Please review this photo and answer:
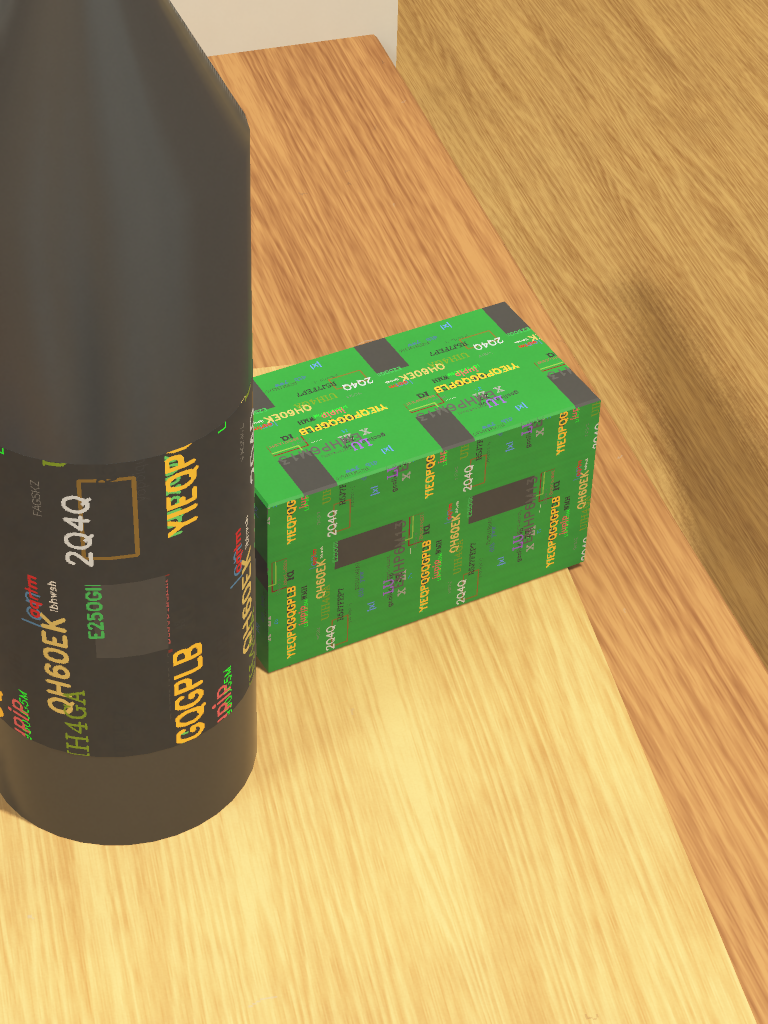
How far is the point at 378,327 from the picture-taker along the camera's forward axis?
3.240 ft

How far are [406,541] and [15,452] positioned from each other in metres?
0.189

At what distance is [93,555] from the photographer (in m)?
0.691

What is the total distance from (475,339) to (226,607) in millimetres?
171

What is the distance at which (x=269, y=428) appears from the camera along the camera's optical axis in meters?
0.813

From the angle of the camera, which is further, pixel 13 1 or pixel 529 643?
pixel 529 643

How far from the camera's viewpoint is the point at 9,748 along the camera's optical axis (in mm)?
761

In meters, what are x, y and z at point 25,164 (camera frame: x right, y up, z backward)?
(-0.091, 0.088, -0.617)

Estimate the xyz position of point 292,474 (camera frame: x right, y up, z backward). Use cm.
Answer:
(-3.0, 1.2, -79.5)

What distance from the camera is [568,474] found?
2.772 ft

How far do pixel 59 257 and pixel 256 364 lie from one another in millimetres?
343

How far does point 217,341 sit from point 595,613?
244mm

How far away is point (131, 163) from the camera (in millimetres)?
619

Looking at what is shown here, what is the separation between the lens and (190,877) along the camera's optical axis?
0.761 metres

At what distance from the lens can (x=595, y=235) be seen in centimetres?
233.1

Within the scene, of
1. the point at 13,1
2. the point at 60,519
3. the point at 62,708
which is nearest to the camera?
the point at 13,1
